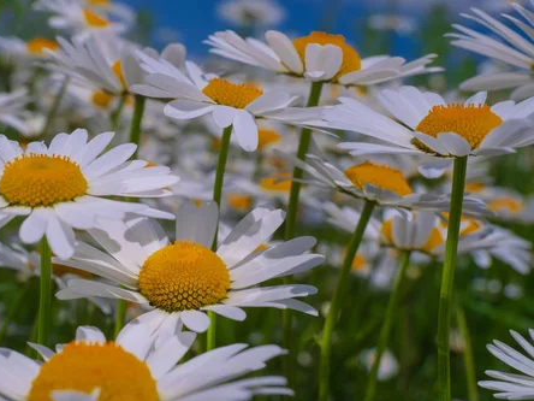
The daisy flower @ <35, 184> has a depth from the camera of 22.4 cm.
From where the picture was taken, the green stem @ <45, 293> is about 22.0 cm away.
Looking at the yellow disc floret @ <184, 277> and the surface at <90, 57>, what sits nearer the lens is the yellow disc floret @ <184, 277>.
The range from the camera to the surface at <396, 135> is 24.7 cm.
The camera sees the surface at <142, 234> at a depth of 24.7 cm.
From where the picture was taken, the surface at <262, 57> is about 28.4 cm away.
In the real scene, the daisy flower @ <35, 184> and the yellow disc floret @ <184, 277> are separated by 3.4 cm, point to point.
